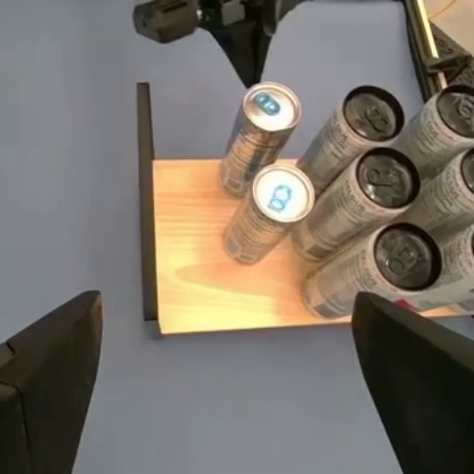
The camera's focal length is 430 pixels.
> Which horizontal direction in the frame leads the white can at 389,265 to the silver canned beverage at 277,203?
left
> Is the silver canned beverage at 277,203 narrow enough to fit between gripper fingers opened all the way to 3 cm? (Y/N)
N
